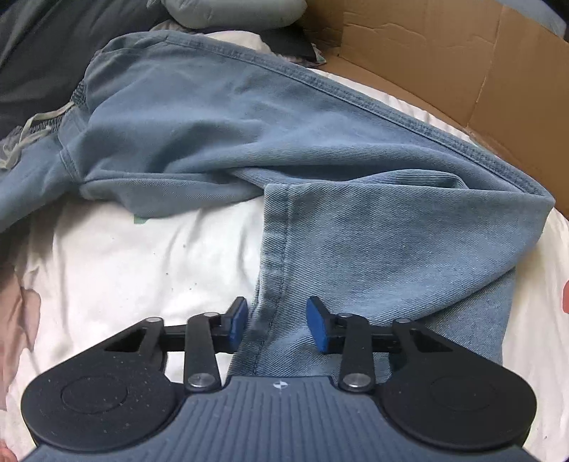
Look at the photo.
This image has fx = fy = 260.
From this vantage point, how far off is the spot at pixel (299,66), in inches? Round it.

12

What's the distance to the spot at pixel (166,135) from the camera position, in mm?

240

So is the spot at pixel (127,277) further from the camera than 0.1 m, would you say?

yes

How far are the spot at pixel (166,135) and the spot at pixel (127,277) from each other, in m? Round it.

0.15

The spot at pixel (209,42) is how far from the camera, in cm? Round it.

31

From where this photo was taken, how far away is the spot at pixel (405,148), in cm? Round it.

20

